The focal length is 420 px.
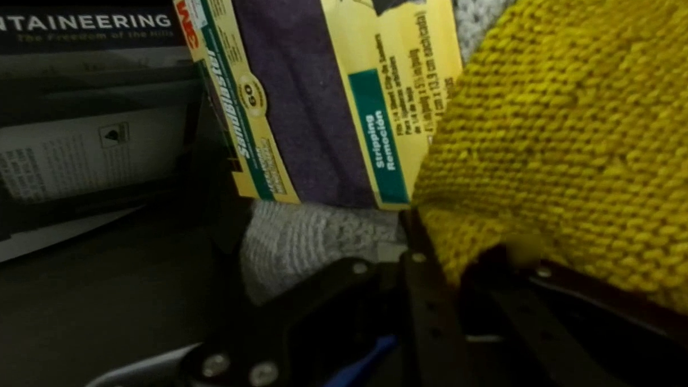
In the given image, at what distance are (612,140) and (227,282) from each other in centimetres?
35.1

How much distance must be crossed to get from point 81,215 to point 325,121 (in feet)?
0.818

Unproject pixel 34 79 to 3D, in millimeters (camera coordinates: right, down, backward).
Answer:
(-169, -62, -229)

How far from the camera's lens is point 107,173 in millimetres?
310

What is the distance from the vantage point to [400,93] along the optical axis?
156 mm

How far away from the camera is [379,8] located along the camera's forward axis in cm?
15.0

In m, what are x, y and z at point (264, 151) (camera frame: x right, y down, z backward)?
(-0.044, -0.023, -0.230)

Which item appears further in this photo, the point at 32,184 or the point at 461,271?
the point at 32,184

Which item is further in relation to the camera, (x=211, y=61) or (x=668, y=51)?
(x=211, y=61)

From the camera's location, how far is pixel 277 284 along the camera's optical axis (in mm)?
222

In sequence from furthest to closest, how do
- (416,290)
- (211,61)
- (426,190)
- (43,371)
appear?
(43,371) → (211,61) → (426,190) → (416,290)

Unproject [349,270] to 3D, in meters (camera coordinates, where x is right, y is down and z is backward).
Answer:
(0.002, 0.022, -0.117)

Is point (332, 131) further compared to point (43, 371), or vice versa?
point (43, 371)

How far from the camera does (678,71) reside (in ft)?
0.363

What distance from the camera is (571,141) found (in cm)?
12.3

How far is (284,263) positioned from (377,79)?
10.7cm

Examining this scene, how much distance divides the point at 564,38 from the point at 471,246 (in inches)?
2.64

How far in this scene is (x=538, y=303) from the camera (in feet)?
0.322

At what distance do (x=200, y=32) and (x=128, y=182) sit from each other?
161 mm

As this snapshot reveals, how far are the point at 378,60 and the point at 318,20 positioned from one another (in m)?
0.034

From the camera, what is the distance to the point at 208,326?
1.215 feet

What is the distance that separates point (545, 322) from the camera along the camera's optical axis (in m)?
0.091

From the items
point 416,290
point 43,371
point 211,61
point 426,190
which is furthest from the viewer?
point 43,371
